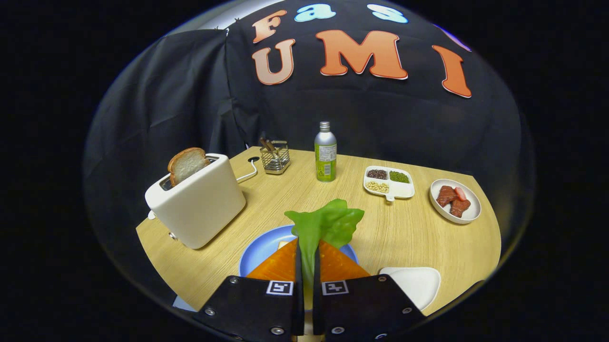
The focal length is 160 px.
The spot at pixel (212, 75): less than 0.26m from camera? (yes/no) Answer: No.
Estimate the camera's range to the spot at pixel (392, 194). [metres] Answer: 0.362m.
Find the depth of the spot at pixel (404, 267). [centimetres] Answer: 19.4cm.
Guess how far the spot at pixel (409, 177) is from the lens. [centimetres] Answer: 41.9cm.
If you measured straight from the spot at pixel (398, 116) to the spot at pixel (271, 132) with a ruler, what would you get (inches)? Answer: 28.2in.
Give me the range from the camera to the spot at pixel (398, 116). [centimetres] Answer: 48.7cm.
